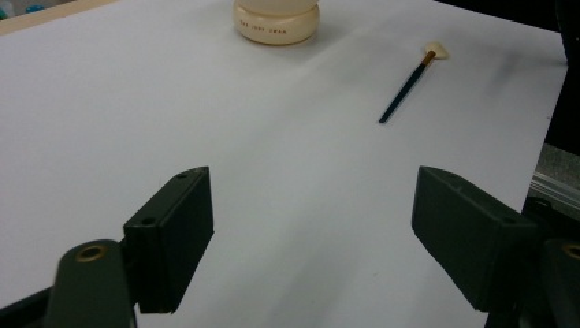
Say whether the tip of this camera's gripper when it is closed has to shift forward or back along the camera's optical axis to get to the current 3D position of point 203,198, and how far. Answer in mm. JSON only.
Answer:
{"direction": "back", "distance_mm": 22}

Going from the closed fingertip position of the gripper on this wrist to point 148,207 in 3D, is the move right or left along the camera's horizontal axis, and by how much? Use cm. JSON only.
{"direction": "left", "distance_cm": 4.5}

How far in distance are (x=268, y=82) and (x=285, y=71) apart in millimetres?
27

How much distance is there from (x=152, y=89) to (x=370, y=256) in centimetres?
23.2

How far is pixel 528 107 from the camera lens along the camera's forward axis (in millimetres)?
300

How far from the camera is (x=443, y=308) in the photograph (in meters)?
0.163

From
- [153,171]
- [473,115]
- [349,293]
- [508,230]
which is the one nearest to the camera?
[508,230]

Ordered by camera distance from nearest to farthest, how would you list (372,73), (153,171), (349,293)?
(349,293), (153,171), (372,73)

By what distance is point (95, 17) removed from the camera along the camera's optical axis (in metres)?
0.352

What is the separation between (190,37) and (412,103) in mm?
252

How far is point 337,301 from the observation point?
16.1 cm

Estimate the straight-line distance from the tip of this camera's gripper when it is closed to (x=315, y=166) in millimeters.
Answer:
112

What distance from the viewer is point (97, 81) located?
27.1 centimetres

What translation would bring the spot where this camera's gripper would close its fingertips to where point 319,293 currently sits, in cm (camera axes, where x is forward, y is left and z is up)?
(5.0, -0.7, -6.4)

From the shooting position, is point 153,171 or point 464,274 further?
point 153,171

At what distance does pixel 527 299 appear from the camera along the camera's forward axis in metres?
0.067

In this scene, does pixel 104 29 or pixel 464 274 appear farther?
pixel 104 29

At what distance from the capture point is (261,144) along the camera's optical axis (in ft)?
0.771

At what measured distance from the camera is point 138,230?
6.6cm

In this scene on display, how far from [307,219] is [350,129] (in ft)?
0.326

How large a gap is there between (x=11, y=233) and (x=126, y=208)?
0.060 metres

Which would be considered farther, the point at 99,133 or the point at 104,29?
the point at 104,29

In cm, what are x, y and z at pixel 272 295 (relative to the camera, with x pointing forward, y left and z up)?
(16.0, 0.9, -7.1)

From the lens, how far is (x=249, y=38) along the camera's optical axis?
34.5 cm

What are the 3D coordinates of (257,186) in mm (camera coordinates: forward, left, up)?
(207, 22, -15)

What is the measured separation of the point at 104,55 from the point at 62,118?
0.099 metres

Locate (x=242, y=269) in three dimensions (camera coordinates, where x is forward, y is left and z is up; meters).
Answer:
(0.168, 0.027, -0.060)
